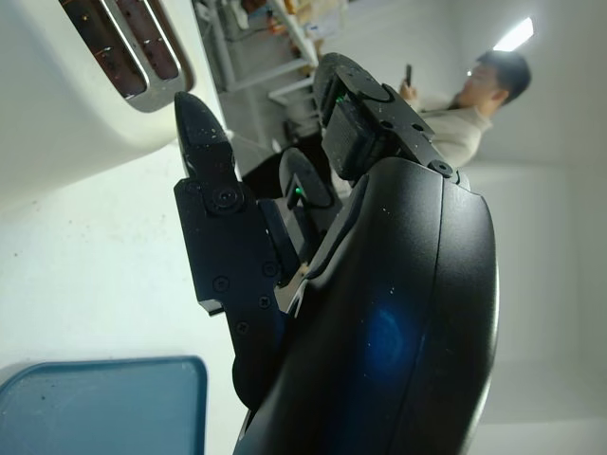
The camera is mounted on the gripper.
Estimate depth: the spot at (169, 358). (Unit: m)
roughly 0.326 meters
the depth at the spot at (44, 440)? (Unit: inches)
roughly 8.0 inches
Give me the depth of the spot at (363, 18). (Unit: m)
roughly 2.768 meters
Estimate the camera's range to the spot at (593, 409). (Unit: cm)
roughly 240.5 centimeters
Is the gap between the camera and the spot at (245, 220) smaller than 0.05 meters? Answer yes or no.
no
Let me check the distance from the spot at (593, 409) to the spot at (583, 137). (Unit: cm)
roughly 240.0 centimeters
